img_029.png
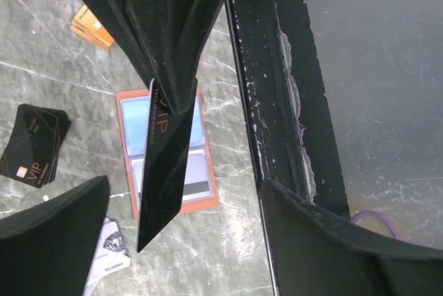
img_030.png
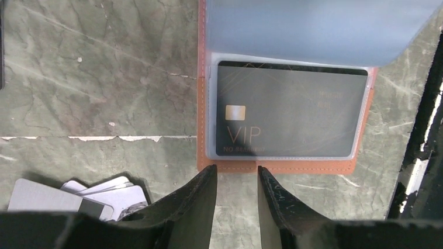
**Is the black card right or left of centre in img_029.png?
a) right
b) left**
b

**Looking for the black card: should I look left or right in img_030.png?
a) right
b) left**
a

